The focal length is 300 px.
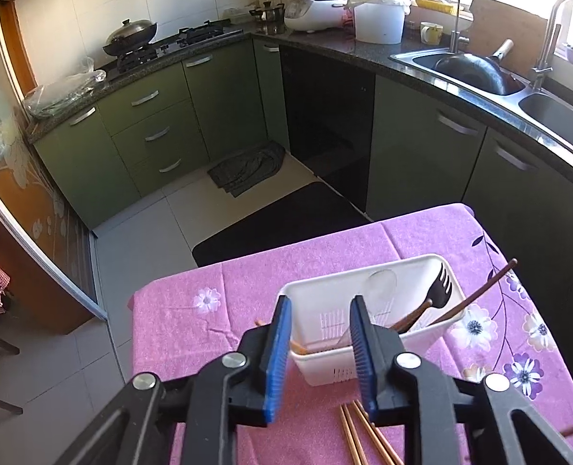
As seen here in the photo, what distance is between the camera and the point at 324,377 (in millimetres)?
274

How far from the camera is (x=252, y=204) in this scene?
1578mm

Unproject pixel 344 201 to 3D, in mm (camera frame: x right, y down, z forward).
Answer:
(293, -160, 1471)

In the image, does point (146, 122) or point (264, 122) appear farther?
point (264, 122)

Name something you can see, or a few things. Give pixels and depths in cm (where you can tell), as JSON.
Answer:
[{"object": "white utensil holder", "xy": [423, 331], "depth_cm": 19.0}, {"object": "pink flowered tablecloth", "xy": [189, 326], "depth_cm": 38.8}, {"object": "dark chopstick", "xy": [490, 283]}, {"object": "black fork", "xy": [440, 285], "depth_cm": 22.7}, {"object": "brown chopstick", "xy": [298, 348]}, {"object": "clear spoon", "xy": [383, 285]}]

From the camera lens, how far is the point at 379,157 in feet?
3.34

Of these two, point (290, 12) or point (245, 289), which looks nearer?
point (245, 289)

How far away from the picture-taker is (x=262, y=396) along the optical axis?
2.80 inches

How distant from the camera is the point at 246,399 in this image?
70 millimetres

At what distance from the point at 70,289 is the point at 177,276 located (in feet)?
3.10

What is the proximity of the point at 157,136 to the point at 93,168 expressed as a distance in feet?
1.31

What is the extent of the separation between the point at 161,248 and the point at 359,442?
4.660 ft

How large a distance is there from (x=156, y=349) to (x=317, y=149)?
1.23 meters

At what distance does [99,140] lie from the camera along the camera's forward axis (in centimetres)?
124.2

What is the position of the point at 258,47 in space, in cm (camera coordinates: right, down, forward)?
(-17.3, -97.0, 132.5)

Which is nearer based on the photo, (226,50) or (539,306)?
(539,306)

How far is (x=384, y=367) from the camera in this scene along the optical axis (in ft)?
0.25

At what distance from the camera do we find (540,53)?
21.80 inches
